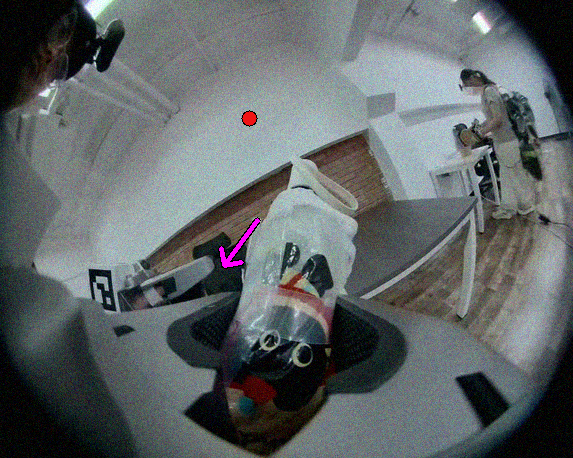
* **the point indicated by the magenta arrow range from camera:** 110.5 cm.
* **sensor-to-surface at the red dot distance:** 106.6 cm.
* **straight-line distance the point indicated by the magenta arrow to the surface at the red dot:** 139.8 cm.
